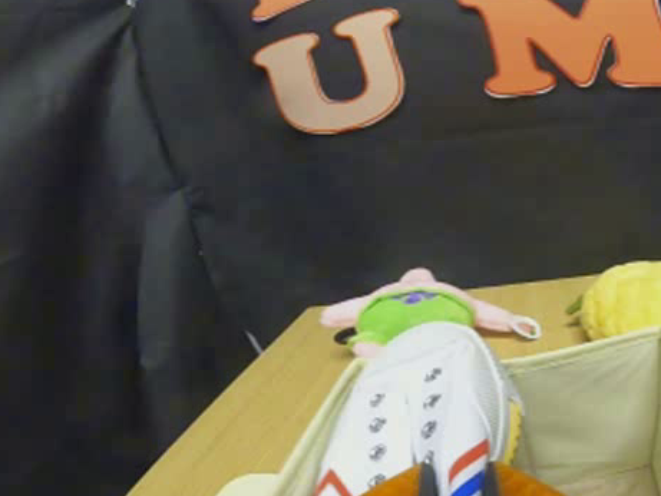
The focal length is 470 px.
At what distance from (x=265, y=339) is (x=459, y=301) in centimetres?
68.4

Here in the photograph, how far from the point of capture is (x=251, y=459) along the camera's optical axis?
1.491ft

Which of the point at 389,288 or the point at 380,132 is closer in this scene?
the point at 389,288

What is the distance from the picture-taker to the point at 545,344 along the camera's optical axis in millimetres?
487

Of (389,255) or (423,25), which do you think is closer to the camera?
(423,25)

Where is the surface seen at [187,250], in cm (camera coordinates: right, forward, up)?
(-31.6, 99.7, 0.3)

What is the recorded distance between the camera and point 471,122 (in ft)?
2.536

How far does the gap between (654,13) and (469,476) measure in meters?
0.869

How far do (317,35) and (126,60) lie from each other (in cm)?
45.9

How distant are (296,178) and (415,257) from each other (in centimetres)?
30.7

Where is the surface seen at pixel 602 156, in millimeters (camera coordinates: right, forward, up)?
(444, 684, 193)

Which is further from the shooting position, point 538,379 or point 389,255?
point 389,255

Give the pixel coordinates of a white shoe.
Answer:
(423, 404)

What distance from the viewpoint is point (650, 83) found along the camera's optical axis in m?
0.612

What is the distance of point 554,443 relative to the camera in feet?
0.815

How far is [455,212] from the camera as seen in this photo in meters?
0.833

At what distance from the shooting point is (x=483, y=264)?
835mm

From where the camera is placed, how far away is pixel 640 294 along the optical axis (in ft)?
1.197
